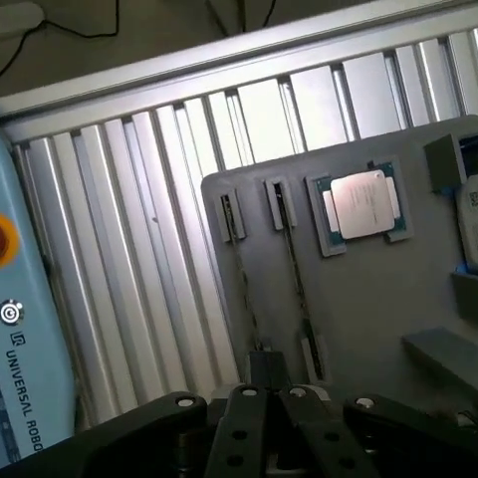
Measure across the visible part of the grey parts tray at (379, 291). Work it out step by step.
True size ~ 17.3 cm
Opposite edges: (226, 305), (462, 257)
Size in pixels = sqrt((462 - 226)**2 + (305 - 257)**2) = 241 px
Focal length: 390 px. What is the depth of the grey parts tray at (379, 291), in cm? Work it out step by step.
Depth = focal length * true size / size in pixels = 390 * 17.3 / 241 = 28.0 cm
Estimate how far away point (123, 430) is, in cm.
8.7
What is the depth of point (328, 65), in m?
0.29
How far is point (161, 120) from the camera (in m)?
0.29
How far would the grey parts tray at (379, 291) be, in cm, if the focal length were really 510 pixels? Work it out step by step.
Depth = focal length * true size / size in pixels = 510 * 17.3 / 241 = 36.6 cm
